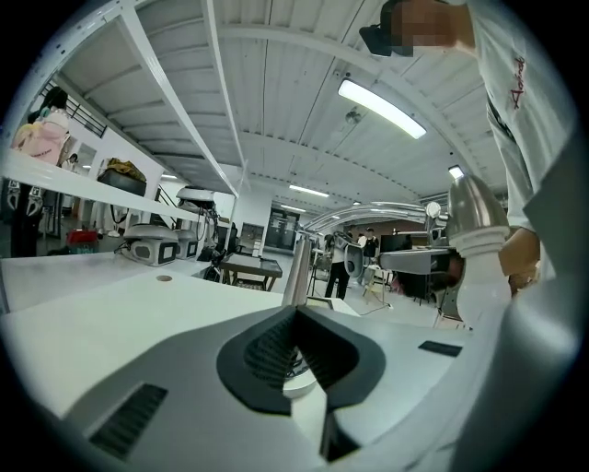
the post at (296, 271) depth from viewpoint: 0.20 m
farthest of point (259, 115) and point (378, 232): point (378, 232)
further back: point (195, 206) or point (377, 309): point (377, 309)
